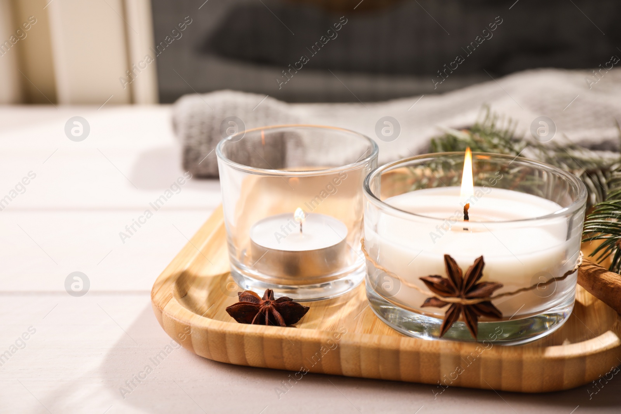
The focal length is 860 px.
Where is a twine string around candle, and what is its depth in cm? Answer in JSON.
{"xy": [470, 300], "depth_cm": 32.3}
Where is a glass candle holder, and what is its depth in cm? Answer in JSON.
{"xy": [492, 231], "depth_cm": 32.1}
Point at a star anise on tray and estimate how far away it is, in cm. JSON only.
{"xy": [266, 309], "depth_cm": 35.9}
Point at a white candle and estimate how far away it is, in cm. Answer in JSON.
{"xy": [471, 241], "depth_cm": 33.2}
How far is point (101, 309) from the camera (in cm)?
39.9
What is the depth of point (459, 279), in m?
0.324
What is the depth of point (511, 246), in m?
0.327
